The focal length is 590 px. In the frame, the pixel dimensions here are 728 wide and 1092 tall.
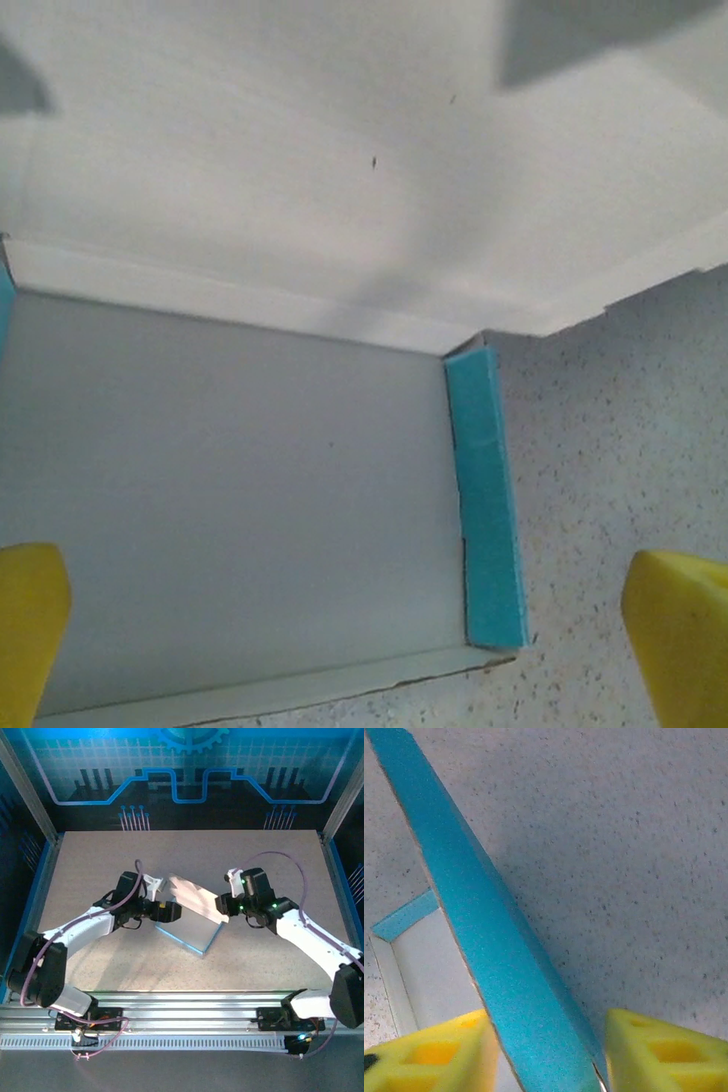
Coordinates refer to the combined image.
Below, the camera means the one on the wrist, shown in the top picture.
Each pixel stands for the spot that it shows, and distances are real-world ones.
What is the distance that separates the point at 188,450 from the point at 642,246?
0.166 m

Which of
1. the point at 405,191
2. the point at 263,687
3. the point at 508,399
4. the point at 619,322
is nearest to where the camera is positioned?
the point at 405,191

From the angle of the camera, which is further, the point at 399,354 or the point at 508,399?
the point at 508,399

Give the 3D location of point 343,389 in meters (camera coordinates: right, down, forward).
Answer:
(-0.009, 0.011, 0.251)

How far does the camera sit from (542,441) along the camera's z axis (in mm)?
315

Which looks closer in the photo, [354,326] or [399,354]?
[354,326]

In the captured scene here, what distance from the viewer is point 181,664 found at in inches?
7.37

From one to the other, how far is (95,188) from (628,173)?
0.135 m

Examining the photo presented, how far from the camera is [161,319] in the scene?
21.2 centimetres

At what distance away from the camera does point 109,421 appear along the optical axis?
19.4 centimetres

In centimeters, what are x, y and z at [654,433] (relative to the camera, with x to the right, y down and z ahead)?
(18.2, 4.3, 37.8)

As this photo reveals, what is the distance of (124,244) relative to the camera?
0.170m

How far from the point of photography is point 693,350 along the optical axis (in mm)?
435

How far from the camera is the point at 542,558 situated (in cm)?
29.3

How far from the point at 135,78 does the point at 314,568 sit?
17.5cm

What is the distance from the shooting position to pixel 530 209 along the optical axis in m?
0.167

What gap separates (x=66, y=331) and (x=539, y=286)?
16.6 centimetres
